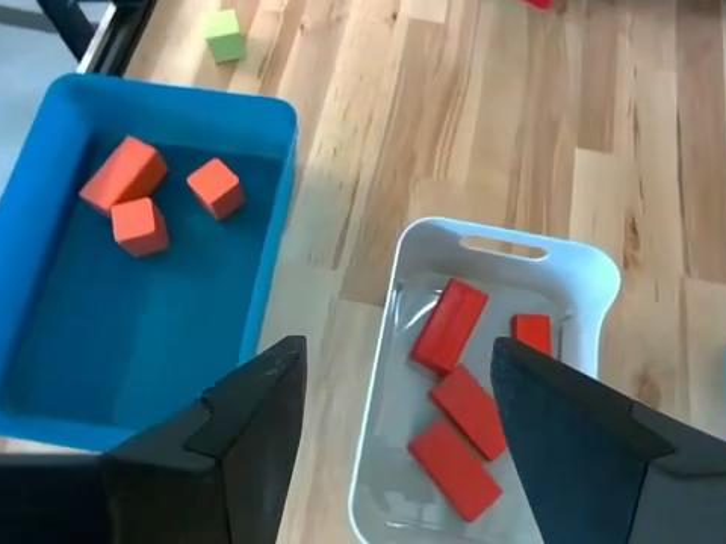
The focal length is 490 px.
1. i need the depth for pixel [304, 429]
34.0 centimetres
2. Between pixel [307, 315] and pixel [418, 520], which is nearer the lens?
pixel [418, 520]
3. Work out how far pixel [180, 150] is from the camera's viewpoint.
41.1 centimetres
